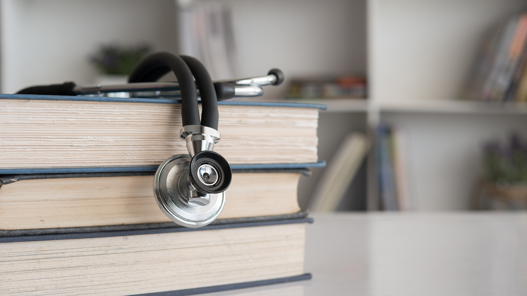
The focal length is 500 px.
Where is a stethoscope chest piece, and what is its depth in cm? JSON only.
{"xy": [186, 192], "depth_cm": 30.1}
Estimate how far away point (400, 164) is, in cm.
120.0
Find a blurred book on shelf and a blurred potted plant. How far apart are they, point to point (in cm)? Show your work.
Blurred book on shelf: at (392, 169), depth ≈ 120.1 cm
Blurred potted plant: at (117, 61), depth ≈ 132.0 cm
Gap across the image ≈ 74.4 cm
Depth gap = 132.0 - 120.1 = 11.9 cm
Total distance = sqrt(gap across the image^2 + depth gap^2) = sqrt(74.4^2 + 11.9^2) = 75.3 cm
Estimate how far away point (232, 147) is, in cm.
34.2
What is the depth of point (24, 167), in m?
0.30
